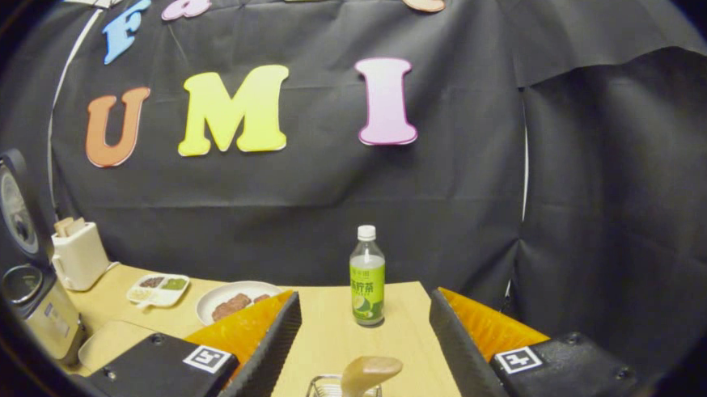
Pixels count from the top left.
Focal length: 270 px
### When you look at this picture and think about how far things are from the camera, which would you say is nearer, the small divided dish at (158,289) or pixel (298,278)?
small divided dish at (158,289)

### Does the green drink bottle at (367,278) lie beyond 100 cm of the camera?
no

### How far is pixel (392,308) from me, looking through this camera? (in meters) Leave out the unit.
0.498

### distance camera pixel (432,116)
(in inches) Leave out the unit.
27.7

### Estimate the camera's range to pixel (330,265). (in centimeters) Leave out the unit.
75.5

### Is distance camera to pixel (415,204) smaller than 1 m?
yes

